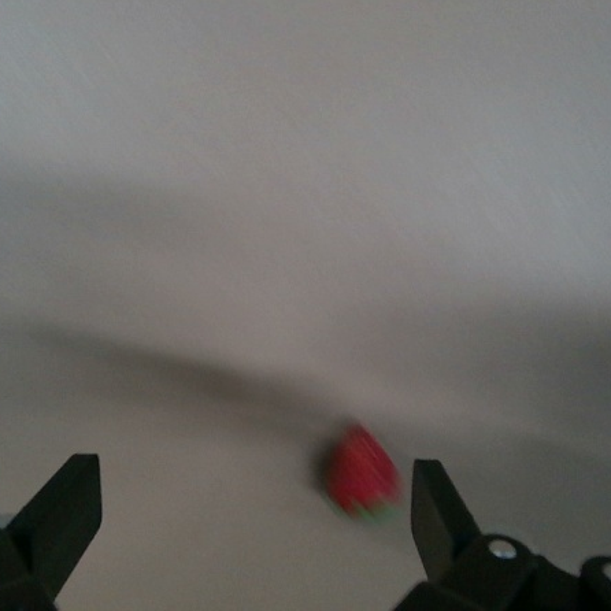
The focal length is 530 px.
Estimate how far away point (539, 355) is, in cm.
23.2
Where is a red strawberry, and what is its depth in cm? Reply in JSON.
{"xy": [363, 484], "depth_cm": 21.4}
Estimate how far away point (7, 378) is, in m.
0.229
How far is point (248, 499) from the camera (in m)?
0.240
